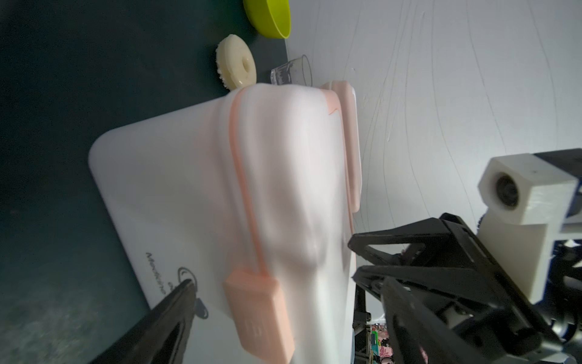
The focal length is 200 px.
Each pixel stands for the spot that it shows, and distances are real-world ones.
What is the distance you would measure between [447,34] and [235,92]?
0.554m

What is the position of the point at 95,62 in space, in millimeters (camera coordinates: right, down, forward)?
(-138, -77, 146)

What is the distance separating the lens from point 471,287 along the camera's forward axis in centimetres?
13.6

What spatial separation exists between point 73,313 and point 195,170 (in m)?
0.126

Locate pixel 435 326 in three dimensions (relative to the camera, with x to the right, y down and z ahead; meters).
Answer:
(0.048, 0.045, 0.066)

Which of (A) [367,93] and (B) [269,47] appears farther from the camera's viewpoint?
(A) [367,93]

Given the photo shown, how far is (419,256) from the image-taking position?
18.1 cm

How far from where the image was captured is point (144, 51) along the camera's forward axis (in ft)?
0.587

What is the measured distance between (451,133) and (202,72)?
54.7cm

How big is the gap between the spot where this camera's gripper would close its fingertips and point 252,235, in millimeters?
30

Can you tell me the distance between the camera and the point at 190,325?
0.090m

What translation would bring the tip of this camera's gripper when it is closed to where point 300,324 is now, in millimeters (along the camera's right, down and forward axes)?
(6, 23, 13)

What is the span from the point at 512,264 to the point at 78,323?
0.285 metres

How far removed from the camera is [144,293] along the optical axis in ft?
0.541

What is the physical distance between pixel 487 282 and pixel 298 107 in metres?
0.165

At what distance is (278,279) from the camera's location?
4.03 inches

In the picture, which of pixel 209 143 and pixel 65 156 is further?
pixel 65 156

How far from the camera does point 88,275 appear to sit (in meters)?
0.136

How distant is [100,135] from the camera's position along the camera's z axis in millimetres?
146

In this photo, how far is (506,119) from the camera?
0.441 meters

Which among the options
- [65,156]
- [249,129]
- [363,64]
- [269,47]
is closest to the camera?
[249,129]

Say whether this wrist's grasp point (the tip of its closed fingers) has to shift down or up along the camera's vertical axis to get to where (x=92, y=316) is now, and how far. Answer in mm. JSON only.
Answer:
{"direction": "down", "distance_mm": 38}

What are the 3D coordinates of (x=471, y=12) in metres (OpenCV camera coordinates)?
(0.369, -0.310, 0.408)

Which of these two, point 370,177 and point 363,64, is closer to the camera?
point 363,64

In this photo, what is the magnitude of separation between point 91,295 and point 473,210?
714mm

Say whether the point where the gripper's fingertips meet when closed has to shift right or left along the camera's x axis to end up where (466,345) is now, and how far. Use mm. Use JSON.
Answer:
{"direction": "right", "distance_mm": 53}

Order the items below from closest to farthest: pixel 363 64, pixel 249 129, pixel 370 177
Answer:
pixel 249 129
pixel 363 64
pixel 370 177
